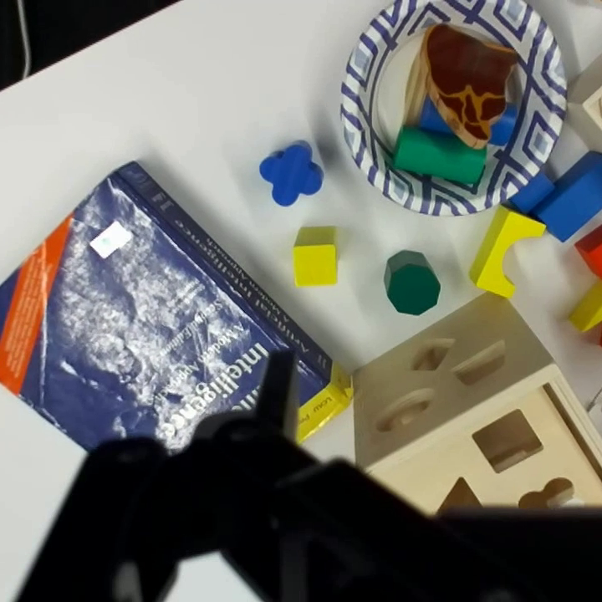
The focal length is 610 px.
Hey, how wide's the green block at (434, 153)?
I'd put it at 2.9 centimeters.
How long is the green block at (434, 153)?
Looks like 6.2 centimeters.
At what distance from the camera does the green block at (434, 153) appear?
That's 42.2 centimeters.
